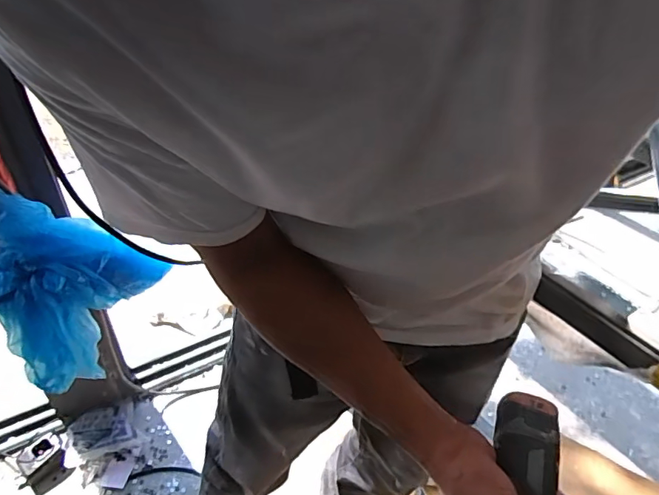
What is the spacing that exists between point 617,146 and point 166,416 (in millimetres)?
1191

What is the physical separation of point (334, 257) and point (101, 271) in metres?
0.532

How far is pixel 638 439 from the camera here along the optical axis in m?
1.277

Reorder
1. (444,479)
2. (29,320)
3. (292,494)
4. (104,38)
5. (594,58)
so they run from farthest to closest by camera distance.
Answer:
(292,494) > (29,320) > (444,479) > (594,58) > (104,38)

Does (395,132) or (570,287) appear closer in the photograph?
(395,132)

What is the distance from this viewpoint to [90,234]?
74.1 cm

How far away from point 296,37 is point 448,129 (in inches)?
3.71

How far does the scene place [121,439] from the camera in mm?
1111

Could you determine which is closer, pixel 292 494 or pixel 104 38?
pixel 104 38

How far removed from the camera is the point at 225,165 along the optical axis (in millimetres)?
262

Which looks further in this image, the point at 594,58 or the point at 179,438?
the point at 179,438

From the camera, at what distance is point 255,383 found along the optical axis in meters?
0.629

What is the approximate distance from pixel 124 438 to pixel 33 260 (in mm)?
592

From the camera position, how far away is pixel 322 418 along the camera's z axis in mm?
649

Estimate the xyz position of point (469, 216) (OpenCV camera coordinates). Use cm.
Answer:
(8.8, -2.0, 31.8)

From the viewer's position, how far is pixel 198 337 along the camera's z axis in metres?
1.465

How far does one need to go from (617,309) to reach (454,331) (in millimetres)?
203

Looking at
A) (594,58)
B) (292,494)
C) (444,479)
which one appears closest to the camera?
(594,58)

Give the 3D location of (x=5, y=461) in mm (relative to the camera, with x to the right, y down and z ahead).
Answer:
(-736, 484, 1081)

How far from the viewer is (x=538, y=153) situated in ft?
0.880

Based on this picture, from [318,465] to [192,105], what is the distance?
1072 mm

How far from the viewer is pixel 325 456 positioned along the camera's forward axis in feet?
3.752

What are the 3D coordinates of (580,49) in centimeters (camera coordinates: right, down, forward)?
(11.1, -8.9, 22.4)
